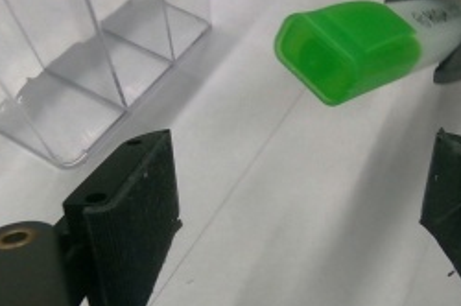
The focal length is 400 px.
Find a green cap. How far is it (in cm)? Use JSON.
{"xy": [347, 45], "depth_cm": 10.4}
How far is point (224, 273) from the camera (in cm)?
17.2
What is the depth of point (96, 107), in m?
0.206
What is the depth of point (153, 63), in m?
0.219
